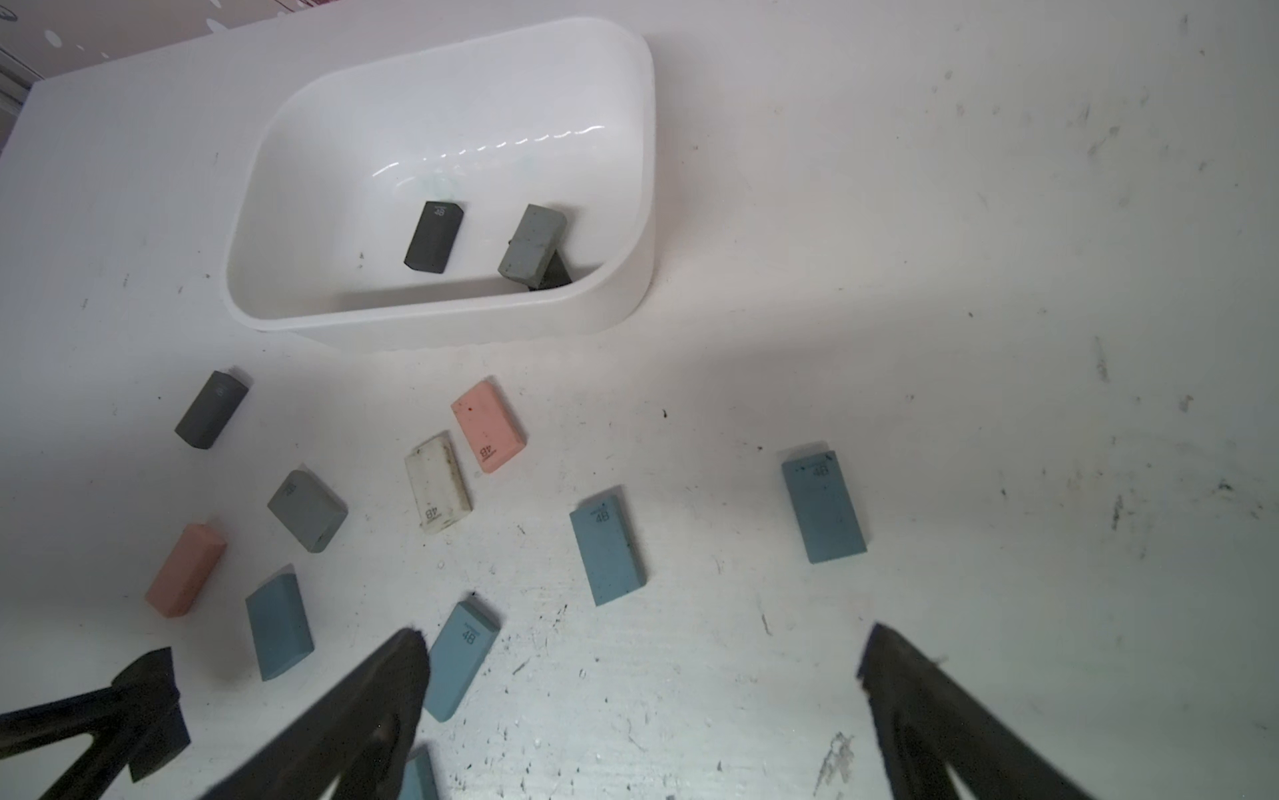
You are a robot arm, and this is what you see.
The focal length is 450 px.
1. A vertical partition drawn in the image halfway between the black eraser @ column 215, row 404 and the blue eraser @ column 815, row 479 splits the picture in two. Which part holds the black eraser @ column 215, row 404: right or left?
left
2. Which horizontal direction in the camera image points from the pink eraser @ column 197, row 551 toward the blue eraser @ column 815, row 479: left or right?
right
